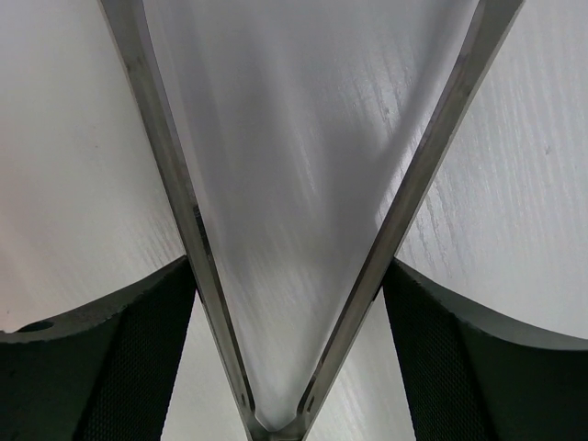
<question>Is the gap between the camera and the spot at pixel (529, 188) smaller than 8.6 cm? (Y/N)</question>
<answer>N</answer>
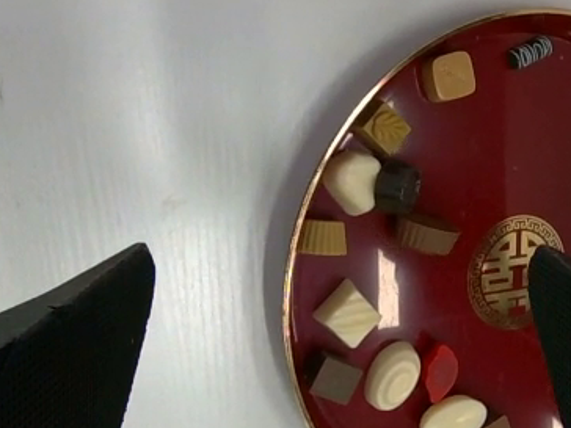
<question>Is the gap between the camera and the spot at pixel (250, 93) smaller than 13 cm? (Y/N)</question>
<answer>N</answer>
